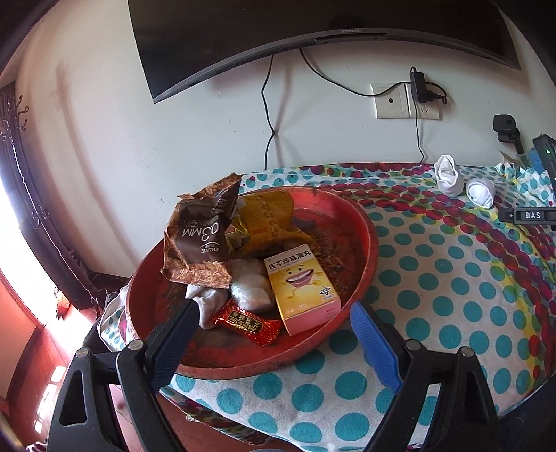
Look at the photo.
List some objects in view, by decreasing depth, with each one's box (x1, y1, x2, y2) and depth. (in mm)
white wall socket: [370, 83, 410, 119]; 358 mm
white wall socket: [406, 85, 440, 120]; 332 mm
black power adapter: [410, 67, 447, 104]; 287 mm
red round tray: [126, 186, 378, 380]; 268 mm
white rolled sock: [434, 155, 464, 197]; 255 mm
yellow plastic packet: [233, 190, 318, 259]; 248 mm
brown snack bag: [161, 173, 241, 288]; 208 mm
white rolled sock: [185, 284, 229, 330]; 197 mm
red candy wrapper: [212, 299, 283, 346]; 175 mm
yellow medicine box: [264, 244, 341, 336]; 175 mm

